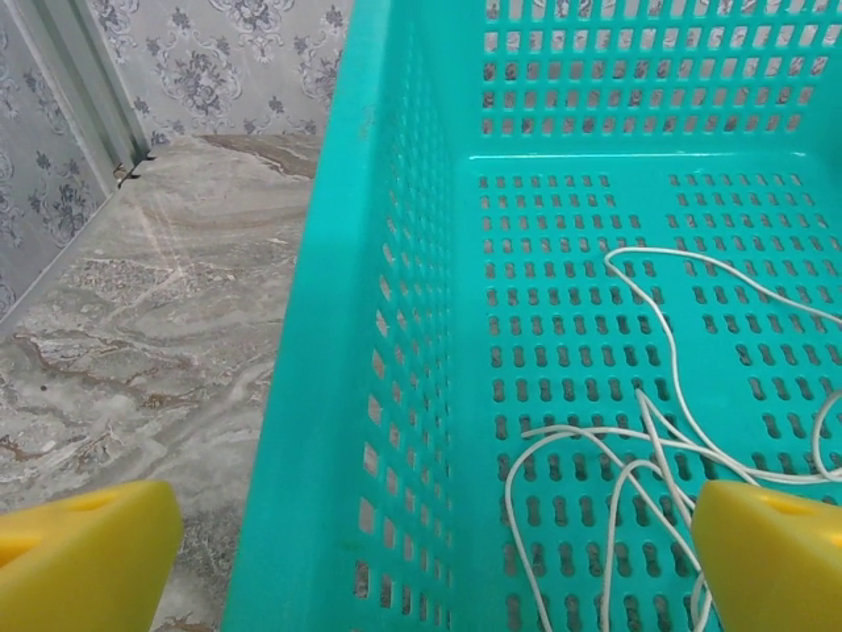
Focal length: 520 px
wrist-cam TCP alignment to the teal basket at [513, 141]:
right 4.6 centimetres; up 3.5 centimetres
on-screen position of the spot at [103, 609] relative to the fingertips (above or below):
below
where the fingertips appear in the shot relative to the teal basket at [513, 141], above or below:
below
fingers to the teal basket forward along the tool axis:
24.3 centimetres
